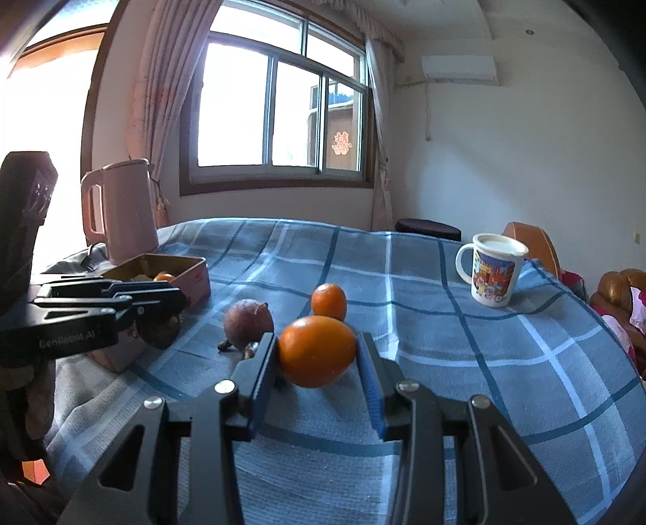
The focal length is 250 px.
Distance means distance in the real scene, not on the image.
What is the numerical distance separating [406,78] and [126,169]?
2841 mm

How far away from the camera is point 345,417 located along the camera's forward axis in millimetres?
158

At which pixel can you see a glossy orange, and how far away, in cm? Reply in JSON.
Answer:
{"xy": [317, 350], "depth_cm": 10.2}

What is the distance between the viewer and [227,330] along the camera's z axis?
20.8 cm

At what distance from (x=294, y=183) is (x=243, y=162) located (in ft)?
1.31

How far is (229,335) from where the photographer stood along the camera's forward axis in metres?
0.21

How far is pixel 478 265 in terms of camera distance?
0.32 m

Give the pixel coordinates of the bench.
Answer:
[428, 229]

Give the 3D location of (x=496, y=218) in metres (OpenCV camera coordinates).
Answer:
(1.718, -0.553, 1.839)

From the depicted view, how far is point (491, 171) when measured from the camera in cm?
173.2

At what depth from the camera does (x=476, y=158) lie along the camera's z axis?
5.905ft

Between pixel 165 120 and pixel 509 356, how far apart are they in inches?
53.64

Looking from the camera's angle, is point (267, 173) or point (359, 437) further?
point (267, 173)

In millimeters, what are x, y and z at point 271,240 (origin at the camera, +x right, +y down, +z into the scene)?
(-87, -72, 484)

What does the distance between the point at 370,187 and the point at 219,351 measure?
2.43 m

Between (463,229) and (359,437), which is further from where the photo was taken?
(463,229)

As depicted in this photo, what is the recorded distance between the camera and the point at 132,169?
383mm

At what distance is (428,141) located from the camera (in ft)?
6.85

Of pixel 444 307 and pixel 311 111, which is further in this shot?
pixel 311 111
